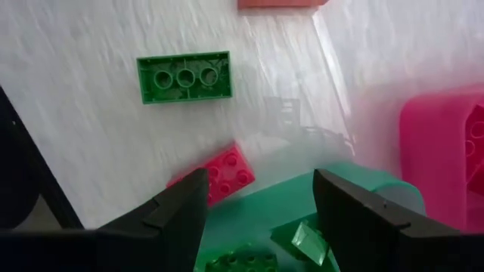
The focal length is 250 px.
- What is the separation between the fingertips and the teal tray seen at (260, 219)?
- Estimated at 0.067 m.
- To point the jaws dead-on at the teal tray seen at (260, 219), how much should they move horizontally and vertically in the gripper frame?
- You'd move 0.002 m to the right and 0.055 m down.
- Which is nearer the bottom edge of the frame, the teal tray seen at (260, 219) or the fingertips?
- The teal tray seen at (260, 219) is closer to the bottom edge than the fingertips.
